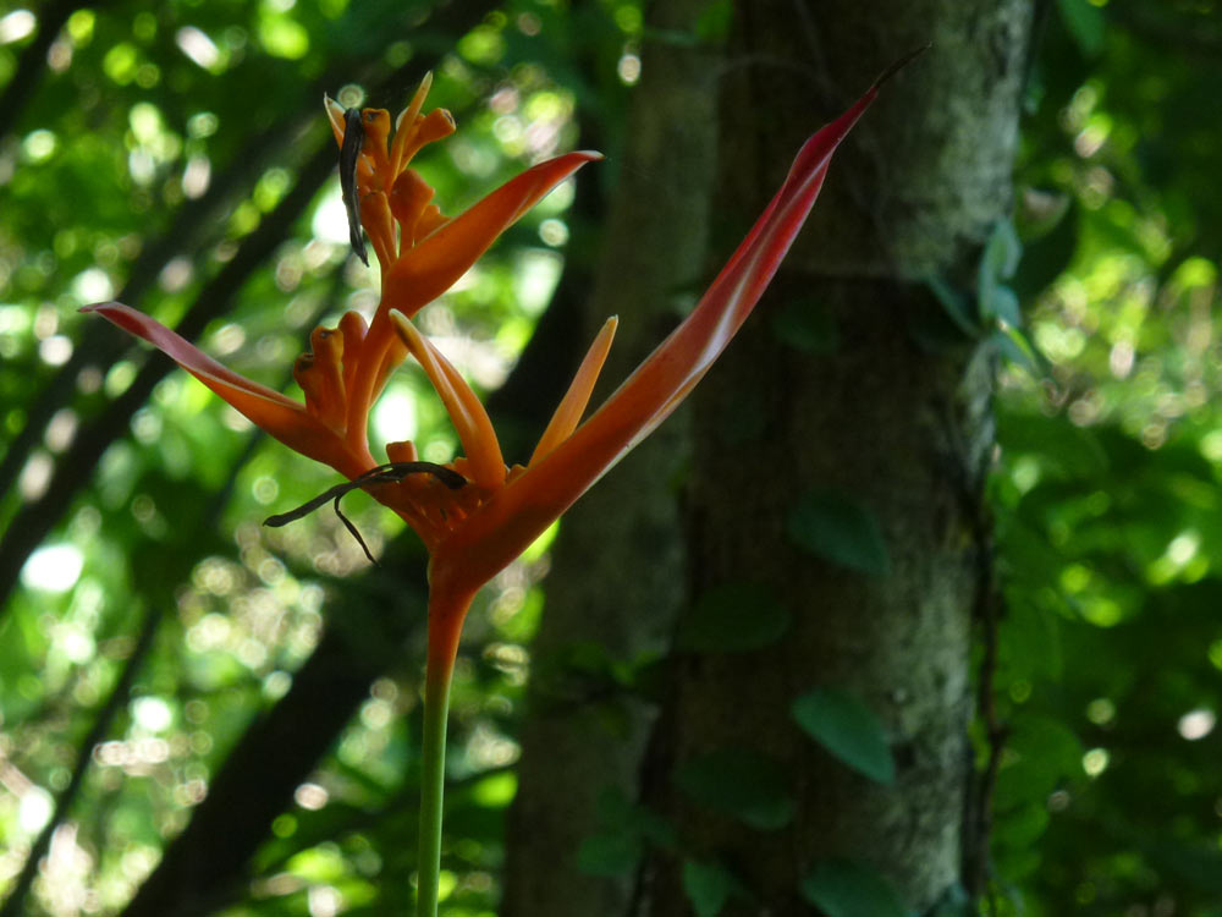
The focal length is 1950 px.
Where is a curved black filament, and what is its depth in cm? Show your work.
Pixel: (361, 482)
Endpoints: (263, 523), (461, 475)
Span in the image = sqrt((461 - 263)**2 + (523 - 475)**2) = 204 px
Real span ~ 3.9 cm
Distance = focal length * real span / span in the image = 1950 * 3.9 / 204 = 37.3 cm
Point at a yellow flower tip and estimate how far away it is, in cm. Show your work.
Pixel: (577, 393)
Endpoints: (528, 466), (617, 316)
Span in the image = sqrt((617 - 528)**2 + (466 - 316)**2) = 174 px
Real span ~ 3.6 cm
Distance = focal length * real span / span in the image = 1950 * 3.6 / 174 = 40.3 cm
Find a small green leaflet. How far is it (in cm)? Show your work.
Pixel: (739, 786)
Endpoints: (680, 766), (793, 806)
Span in the image = sqrt((793 - 680)**2 + (806 - 766)**2) = 120 px
Real span ~ 4.6 cm
Distance = focal length * real span / span in the image = 1950 * 4.6 / 120 = 74.8 cm
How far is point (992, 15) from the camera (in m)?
0.76
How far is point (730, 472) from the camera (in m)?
0.79
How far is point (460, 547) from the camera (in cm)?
37.7
